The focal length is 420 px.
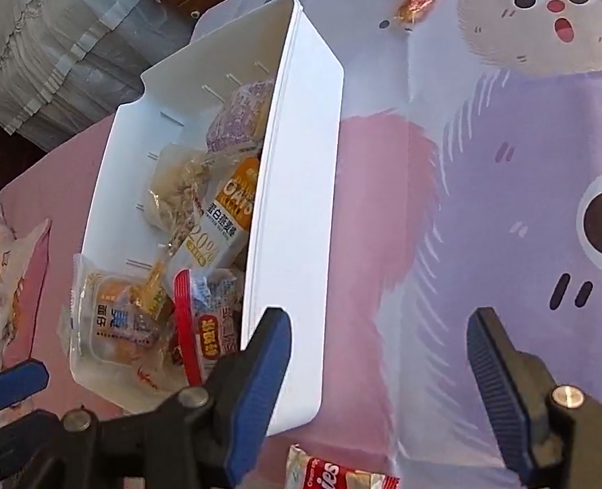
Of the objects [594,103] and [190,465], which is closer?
[190,465]

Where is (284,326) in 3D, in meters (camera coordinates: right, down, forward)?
(-0.005, 0.024, 0.121)

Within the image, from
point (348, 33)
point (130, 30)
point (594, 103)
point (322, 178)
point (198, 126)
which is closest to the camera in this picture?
point (594, 103)

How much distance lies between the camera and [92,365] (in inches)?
13.75

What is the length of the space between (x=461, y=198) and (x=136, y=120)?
35.7 centimetres

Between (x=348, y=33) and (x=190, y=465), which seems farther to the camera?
(x=348, y=33)

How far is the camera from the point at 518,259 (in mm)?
220

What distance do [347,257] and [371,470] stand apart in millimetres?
150

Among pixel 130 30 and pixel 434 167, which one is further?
pixel 130 30

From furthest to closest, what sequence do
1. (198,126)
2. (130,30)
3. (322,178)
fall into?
(130,30)
(198,126)
(322,178)

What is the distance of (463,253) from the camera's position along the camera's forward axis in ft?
0.79

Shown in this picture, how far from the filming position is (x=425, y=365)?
0.24m

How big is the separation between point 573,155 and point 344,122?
182mm

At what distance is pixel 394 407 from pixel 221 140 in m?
0.25

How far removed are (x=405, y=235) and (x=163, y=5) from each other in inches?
60.01

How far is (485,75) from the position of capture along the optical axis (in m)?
0.26

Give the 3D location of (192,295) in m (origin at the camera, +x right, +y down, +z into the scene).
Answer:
(-0.068, 0.032, 0.250)

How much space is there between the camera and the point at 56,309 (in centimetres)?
92.6

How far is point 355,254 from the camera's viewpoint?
0.29 m

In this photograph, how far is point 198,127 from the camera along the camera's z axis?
1.472ft

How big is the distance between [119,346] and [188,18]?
1403 mm

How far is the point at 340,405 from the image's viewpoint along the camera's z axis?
0.881 ft

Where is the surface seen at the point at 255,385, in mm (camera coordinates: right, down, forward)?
(-12, 33, 93)
